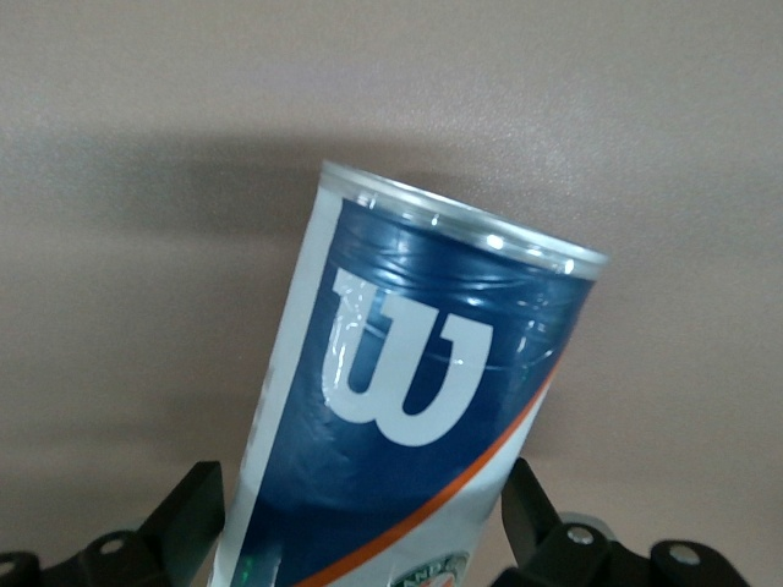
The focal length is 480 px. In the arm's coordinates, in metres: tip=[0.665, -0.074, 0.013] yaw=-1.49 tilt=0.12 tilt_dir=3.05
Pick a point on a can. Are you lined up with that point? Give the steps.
Can: at (431, 312)
Going straight down, the gripper lands at: (366, 445)
Gap right in the picture ≈ 0.020 m
Gap up in the picture ≈ 0.070 m
Picture right, in the arm's axes = (cos(yaw), sin(yaw)) = (cos(-1.49), sin(-1.49)) = (0.081, -0.997)
Picture up, in the arm's axes = (-sin(yaw), cos(yaw)) = (0.997, 0.081)
Move = gap right × picture right + gap up × picture up = 0.020 × (0.081, -0.997) + 0.070 × (0.997, 0.081) = (0.071, -0.014) m
New position = tip + move = (0.665, -0.074) + (0.071, -0.014) = (0.736, -0.088) m
Distance to move = √(0.071² + (-0.014)²) = 0.072 m
Lined up (within 0.02 m)? 0.072 ≥ 0.02, so no
